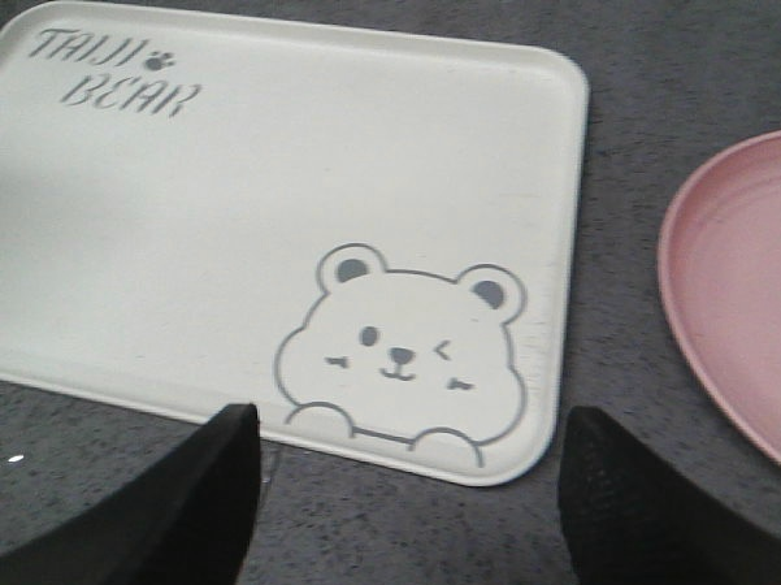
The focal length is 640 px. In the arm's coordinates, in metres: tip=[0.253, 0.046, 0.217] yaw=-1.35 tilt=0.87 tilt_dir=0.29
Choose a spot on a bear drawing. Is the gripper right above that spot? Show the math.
Bear drawing: pixel (406, 351)
Where the gripper would land: (437, 553)
Offset right in the picture ≈ -0.013 m
Offset up in the picture ≈ 0.087 m
Picture right, in the arm's axes = (cos(yaw), sin(yaw)) = (cos(-1.35), sin(-1.35)) = (0.219, -0.976)
Picture up, in the arm's axes = (-sin(yaw), cos(yaw)) = (0.976, 0.219)
Move = offset right × picture right + offset up × picture up = -0.013 × (0.219, -0.976) + 0.087 × (0.976, 0.219) = (0.082, 0.032) m
Target = tip + move = (0.253, 0.046) + (0.082, 0.032) = (0.335, 0.078) m
Distance to move = √(0.082² + 0.032²) = 0.088 m
Lined up (within 0.02 m)? 0.088 ≥ 0.02, so no
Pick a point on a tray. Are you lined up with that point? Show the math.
Tray: pixel (307, 221)
Where the gripper would land: (437, 553)
Offset right in the picture ≈ -0.068 m
Offset up in the picture ≈ 0.165 m
Picture right, in the arm's axes = (cos(yaw), sin(yaw)) = (cos(-1.35), sin(-1.35)) = (0.219, -0.976)
Picture up, in the arm's axes = (-sin(yaw), cos(yaw)) = (0.976, 0.219)
Move = offset right × picture right + offset up × picture up = -0.068 × (0.219, -0.976) + 0.165 × (0.976, 0.219) = (0.146, 0.103) m
Target = tip + move = (0.253, 0.046) + (0.146, 0.103) = (0.399, 0.149) m
Distance to move = √(0.146² + 0.103²) = 0.179 m
Lined up (within 0.02 m)? 0.179 ≥ 0.02, so no
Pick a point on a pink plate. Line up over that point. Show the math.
Pink plate: pixel (746, 230)
Where the gripper would land: (437, 553)
Offset right in the picture ≈ 0.153 m
Offset up in the picture ≈ 0.148 m
Picture right, in the arm's axes = (cos(yaw), sin(yaw)) = (cos(-1.35), sin(-1.35)) = (0.219, -0.976)
Picture up, in the arm's axes = (-sin(yaw), cos(yaw)) = (0.976, 0.219)
Move = offset right × picture right + offset up × picture up = 0.153 × (0.219, -0.976) + 0.148 × (0.976, 0.219) = (0.178, -0.117) m
Target = tip + move = (0.253, 0.046) + (0.178, -0.117) = (0.431, -0.071) m
Distance to move = √(0.178² + (-0.117)²) = 0.213 m
Lined up before moving (within 0.02 m)? 0.213 ≥ 0.02, so no
